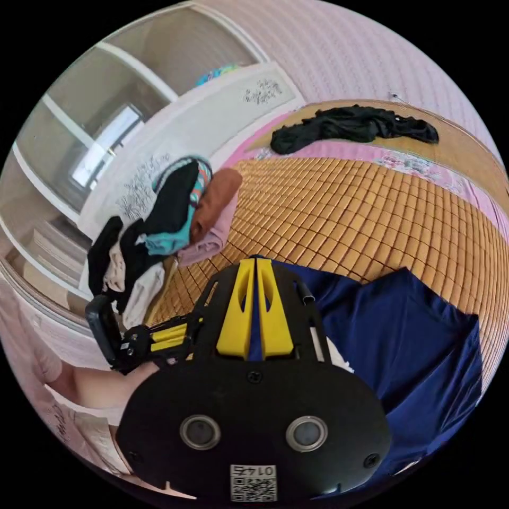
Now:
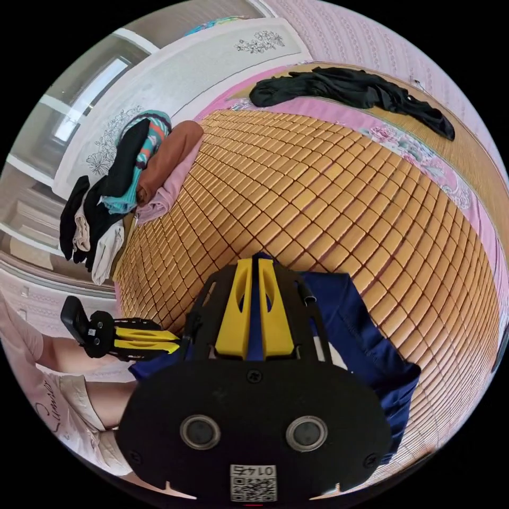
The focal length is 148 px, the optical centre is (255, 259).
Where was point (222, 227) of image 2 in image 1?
[293, 257]
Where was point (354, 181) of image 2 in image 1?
[387, 203]
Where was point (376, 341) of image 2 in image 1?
[443, 311]
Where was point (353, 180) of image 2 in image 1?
[386, 202]
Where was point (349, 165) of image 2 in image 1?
[379, 191]
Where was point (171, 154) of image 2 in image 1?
[221, 196]
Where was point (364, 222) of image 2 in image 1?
[405, 230]
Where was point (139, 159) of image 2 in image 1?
[192, 198]
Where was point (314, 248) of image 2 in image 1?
[379, 258]
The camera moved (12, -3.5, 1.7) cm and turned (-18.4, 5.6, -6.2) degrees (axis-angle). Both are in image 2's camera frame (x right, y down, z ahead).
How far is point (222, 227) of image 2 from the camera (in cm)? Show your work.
Match in image 1: (293, 257)
Lens distortion: small
With the camera's turn undone = (293, 257) rotated by (18.4, -5.6, 6.2) degrees = (282, 212)
Shift in x = 282 - 222 = 60 px
Pixels from centre = 282 - 255 = 27 px
Depth = (focal length * move right - pixels from centre * move ahead) / shift = (148 * 12 - 27 * 1.7) / 60 = (1776 - 45.9) / 60 = 1730.1 / 60 = 28.8 cm
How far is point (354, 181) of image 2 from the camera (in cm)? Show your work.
Match in image 1: (387, 203)
Lens distortion: too large to triangulate
Estimated depth ≈ 20.1 cm
